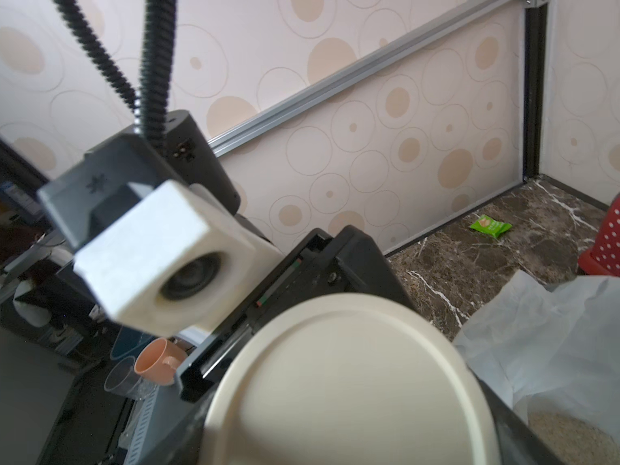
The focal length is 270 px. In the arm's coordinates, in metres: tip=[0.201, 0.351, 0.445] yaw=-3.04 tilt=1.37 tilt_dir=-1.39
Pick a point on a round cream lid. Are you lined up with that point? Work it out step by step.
Round cream lid: at (349, 399)
Where the gripper would land if it went straight down: (351, 396)
Gap right in the image ≈ 0.006 m
Gap up in the image ≈ -0.009 m
Image right, in the arm's axes = (cos(yaw), sin(yaw)) = (cos(-3.04), sin(-3.04)) = (-0.995, -0.101)
Image up, in the arm's axes = (-sin(yaw), cos(yaw)) = (0.101, -0.995)
Move = gap right × image right + gap up × image up = 0.006 × (-0.995, -0.101) + (-0.009) × (0.101, -0.995) = (-0.007, 0.008) m
New position = tip + move = (0.201, 0.351) + (-0.007, 0.008) = (0.194, 0.359) m
Distance to move = √((-0.007)² + 0.008²) = 0.011 m
Lined up (within 0.02 m)? 0.011 < 0.02, so yes
